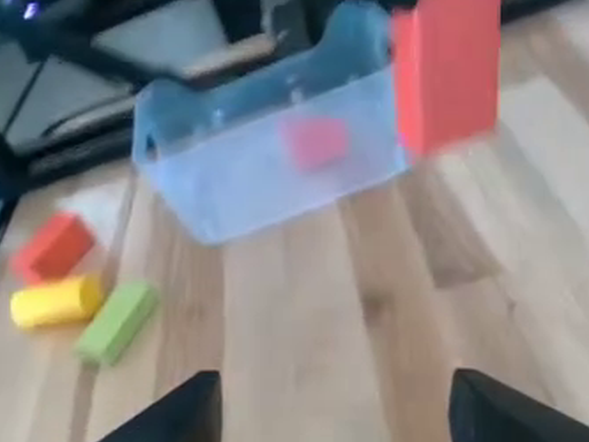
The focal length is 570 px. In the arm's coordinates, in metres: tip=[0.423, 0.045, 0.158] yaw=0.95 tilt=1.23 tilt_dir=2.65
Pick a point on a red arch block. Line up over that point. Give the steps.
Red arch block: pixel (425, 23)
Spot straight below the gripper: below the image
Error right in the image ≈ 0.041 m
Error up in the image ≈ 0.109 m
Image right, in the arm's axes = (cos(yaw), sin(yaw)) = (cos(0.95), sin(0.95)) = (0.582, 0.813)
Image up, in the arm's axes = (-sin(yaw), cos(yaw)) = (-0.813, 0.582)
Move = error right × image right + error up × image up = 0.041 × (0.582, 0.813) + 0.109 × (-0.813, 0.582) = (-0.065, 0.097) m
Target = tip + move = (0.423, 0.045) + (-0.065, 0.097) = (0.358, 0.142) m
Distance to move = √((-0.065)² + 0.097²) = 0.117 m
Lined up to begin with (within 0.02 m)? 0.117 ≥ 0.02, so no
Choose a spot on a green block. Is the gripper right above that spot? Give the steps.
Green block: pixel (122, 315)
Spot straight below the gripper: below the image
Error right in the image ≈ -0.169 m
Error up in the image ≈ 0.206 m
Image right, in the arm's axes = (cos(yaw), sin(yaw)) = (cos(0.95), sin(0.95)) = (0.582, 0.813)
Image up, in the arm's axes = (-sin(yaw), cos(yaw)) = (-0.813, 0.582)
Move = error right × image right + error up × image up = -0.169 × (0.582, 0.813) + 0.206 × (-0.813, 0.582) = (-0.266, -0.018) m
Target = tip + move = (0.423, 0.045) + (-0.266, -0.018) = (0.157, 0.027) m
Distance to move = √((-0.266)² + (-0.018)²) = 0.267 m
Lined up (within 0.02 m)? 0.267 ≥ 0.02, so no
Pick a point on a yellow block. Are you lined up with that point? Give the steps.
Yellow block: pixel (59, 303)
Spot straight below the gripper: below the image
Error right in the image ≈ -0.221 m
Error up in the image ≈ 0.228 m
Image right, in the arm's axes = (cos(yaw), sin(yaw)) = (cos(0.95), sin(0.95)) = (0.582, 0.813)
Image up, in the arm's axes = (-sin(yaw), cos(yaw)) = (-0.813, 0.582)
Move = error right × image right + error up × image up = -0.221 × (0.582, 0.813) + 0.228 × (-0.813, 0.582) = (-0.314, -0.047) m
Target = tip + move = (0.423, 0.045) + (-0.314, -0.047) = (0.109, -0.002) m
Distance to move = √((-0.314)² + (-0.047)²) = 0.317 m
Lined up (within 0.02 m)? 0.317 ≥ 0.02, so no
